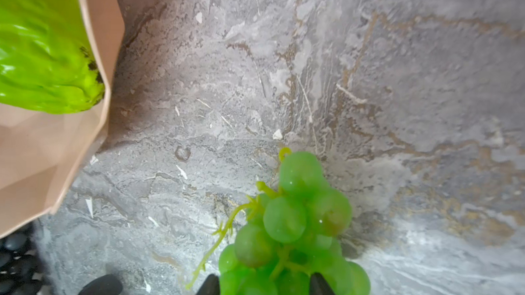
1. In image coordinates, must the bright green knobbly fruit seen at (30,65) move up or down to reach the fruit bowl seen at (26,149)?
down
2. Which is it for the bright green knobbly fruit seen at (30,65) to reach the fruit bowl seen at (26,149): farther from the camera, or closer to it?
farther
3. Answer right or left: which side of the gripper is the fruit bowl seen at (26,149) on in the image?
left
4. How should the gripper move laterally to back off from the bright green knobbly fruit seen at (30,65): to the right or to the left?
right
